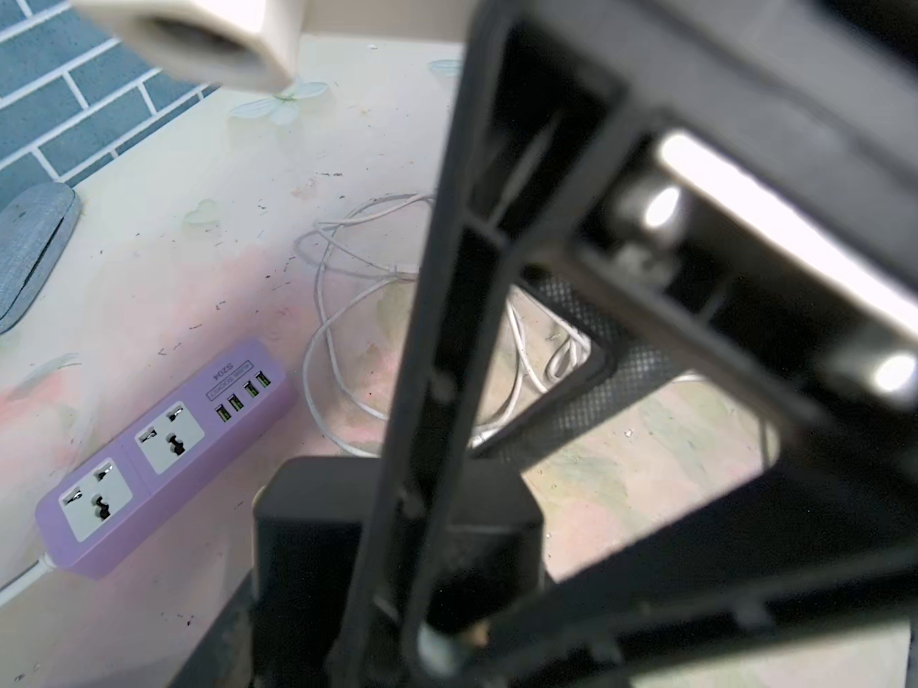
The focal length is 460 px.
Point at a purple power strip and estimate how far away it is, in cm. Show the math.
Location: (151, 469)
Endpoints: (132, 424), (195, 494)
Size in the image = sqrt((195 - 132)^2 + (494 - 424)^2) = 94 px
Actual size ≈ 5.7 cm
Distance from the camera = focal length * actual size / size in the image = 460 * 5.7 / 94 = 27.9 cm
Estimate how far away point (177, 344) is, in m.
0.35
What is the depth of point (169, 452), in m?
0.28
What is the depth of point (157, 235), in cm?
41.9
